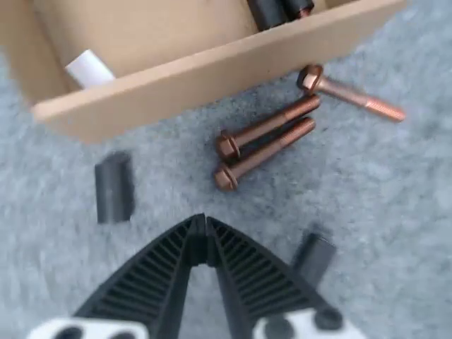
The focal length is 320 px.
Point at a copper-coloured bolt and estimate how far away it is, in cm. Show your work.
Location: (311, 80)
Edge pixels: (300, 72), (386, 117)
Apparent size = √((386 − 300)² + (117 − 72)²) = 97 px
Physical size ≈ 6.7 cm
Depth = focal length × physical size / apparent size = 320 × 6.7 / 97 = 22.1 cm
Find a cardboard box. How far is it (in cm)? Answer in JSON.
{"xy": [165, 37], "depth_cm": 21.0}
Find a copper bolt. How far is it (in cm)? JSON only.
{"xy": [227, 176], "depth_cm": 18.9}
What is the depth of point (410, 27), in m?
0.233
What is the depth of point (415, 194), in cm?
21.6
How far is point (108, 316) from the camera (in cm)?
7.7
